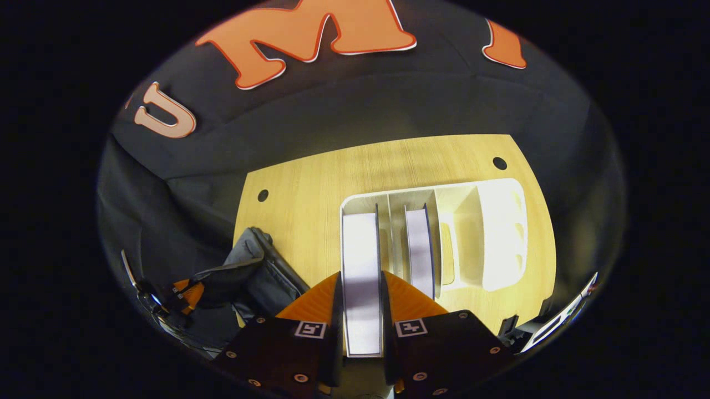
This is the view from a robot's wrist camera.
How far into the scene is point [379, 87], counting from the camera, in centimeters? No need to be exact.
~32 centimeters.

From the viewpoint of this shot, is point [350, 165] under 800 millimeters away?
Yes.

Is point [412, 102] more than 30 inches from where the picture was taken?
No.

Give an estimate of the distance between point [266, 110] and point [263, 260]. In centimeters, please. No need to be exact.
~48 centimeters.

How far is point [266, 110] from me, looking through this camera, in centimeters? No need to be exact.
~36 centimeters.

